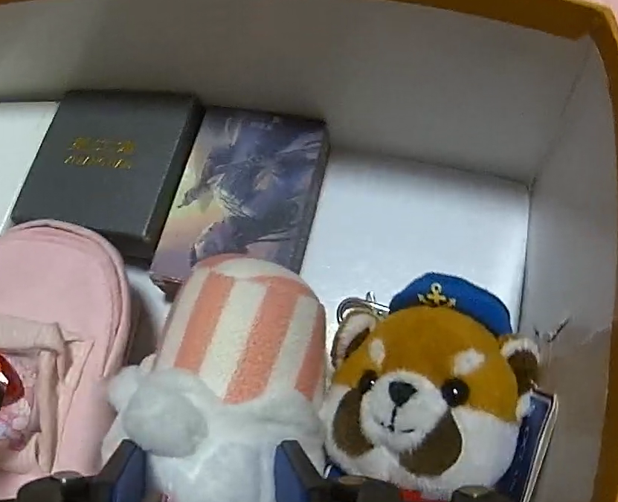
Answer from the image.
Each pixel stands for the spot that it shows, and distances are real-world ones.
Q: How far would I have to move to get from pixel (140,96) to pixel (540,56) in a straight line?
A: It's about 0.174 m.
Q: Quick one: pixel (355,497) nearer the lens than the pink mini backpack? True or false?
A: true
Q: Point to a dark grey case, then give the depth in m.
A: (110,161), 0.234 m
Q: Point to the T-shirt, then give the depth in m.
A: This photo doesn't show any T-shirt.
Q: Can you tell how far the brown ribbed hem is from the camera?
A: I can't answer that: there isn't a brown ribbed hem in the photo.
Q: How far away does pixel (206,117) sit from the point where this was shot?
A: Looks like 0.247 m.
